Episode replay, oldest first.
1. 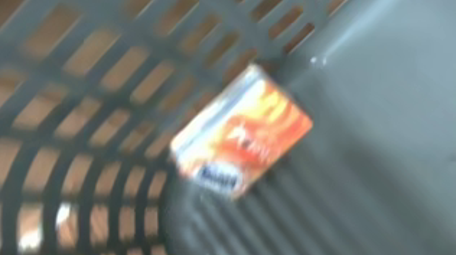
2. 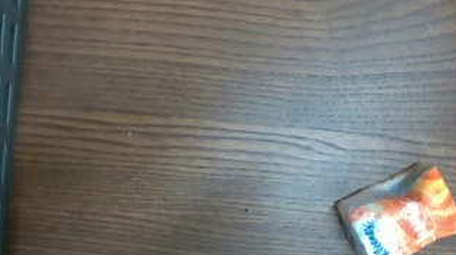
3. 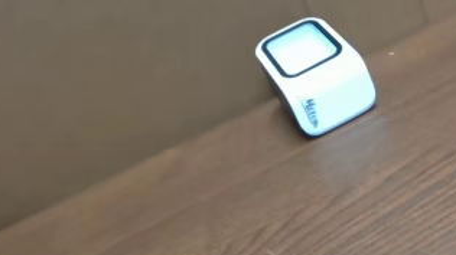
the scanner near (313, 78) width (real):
9 cm
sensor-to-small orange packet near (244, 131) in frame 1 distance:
28 cm
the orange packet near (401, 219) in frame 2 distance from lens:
32 cm
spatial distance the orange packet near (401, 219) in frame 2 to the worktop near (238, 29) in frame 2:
18 cm
